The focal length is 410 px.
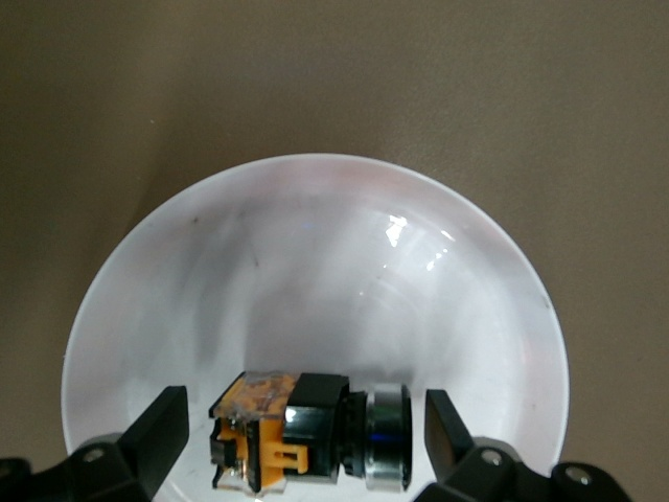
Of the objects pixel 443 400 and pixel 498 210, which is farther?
pixel 498 210

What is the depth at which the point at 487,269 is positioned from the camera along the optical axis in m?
0.15

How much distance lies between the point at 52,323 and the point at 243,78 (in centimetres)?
12.2

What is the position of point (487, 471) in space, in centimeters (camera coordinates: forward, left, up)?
(10.0, -3.7, -5.4)

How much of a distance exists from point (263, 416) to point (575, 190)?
14.5 centimetres

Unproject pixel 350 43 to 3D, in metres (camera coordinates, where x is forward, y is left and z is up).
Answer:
(0.151, -0.005, 0.079)

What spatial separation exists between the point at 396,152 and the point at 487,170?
37 mm

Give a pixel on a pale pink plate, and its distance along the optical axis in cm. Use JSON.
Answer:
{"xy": [315, 261], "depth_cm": 15.6}

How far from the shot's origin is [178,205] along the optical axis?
14.1 cm

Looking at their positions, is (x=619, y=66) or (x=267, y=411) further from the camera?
(x=619, y=66)

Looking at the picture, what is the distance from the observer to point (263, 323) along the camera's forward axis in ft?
0.52

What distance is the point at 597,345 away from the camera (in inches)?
6.66

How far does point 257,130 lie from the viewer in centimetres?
15.4

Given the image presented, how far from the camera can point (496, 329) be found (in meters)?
0.16

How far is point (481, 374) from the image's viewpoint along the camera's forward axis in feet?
0.53

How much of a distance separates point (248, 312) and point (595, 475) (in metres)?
0.12

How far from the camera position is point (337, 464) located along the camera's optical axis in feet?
0.44
